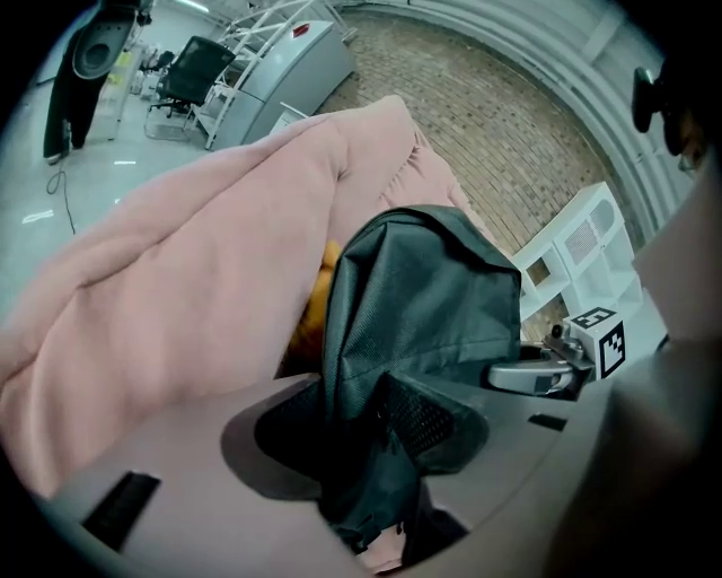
Weighing the backpack seen at (429, 305) against the spot at (371, 157) for camera distance, the nearer is the backpack seen at (429, 305).
With the spot at (402, 219) set to zero depth, the spot at (316, 138) sits at 3.5 centimetres.
Of the spot at (390, 322) and the spot at (505, 288), the shallower in depth is the spot at (390, 322).
The camera sees the spot at (325, 213) at a depth of 18.6 centimetres.
From the look of it, the spot at (333, 219) is 22.3 centimetres from the camera.
Between the backpack seen at (429, 305) and the spot at (505, 288), the distance is 10.0 centimetres.
